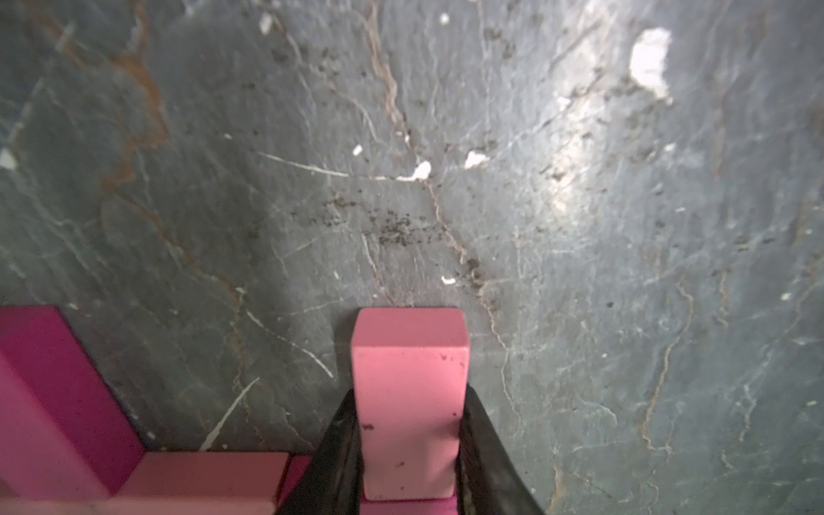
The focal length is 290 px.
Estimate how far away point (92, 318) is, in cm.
8.1
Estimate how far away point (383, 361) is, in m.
0.069
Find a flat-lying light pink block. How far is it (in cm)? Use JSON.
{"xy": [410, 344], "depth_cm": 6.9}
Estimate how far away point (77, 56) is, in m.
0.057
